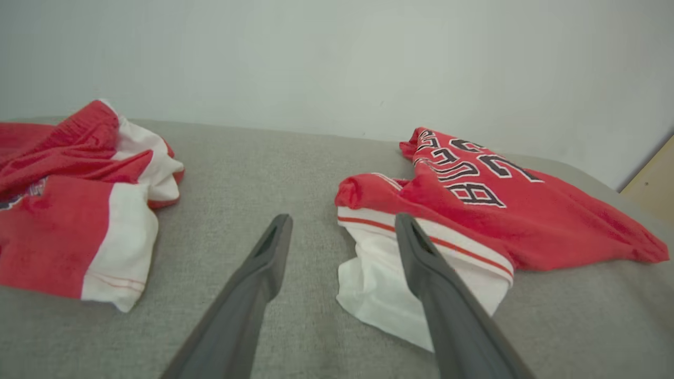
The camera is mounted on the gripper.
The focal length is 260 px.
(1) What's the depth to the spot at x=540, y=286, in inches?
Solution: about 7.9 inches
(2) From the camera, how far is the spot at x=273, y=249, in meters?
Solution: about 0.085 meters
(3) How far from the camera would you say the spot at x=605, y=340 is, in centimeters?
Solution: about 17.4 centimeters
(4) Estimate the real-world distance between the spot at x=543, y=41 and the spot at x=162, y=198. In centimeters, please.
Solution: about 79.1 centimeters
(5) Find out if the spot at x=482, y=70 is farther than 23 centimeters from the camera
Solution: yes
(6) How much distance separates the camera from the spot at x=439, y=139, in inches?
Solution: about 11.8 inches
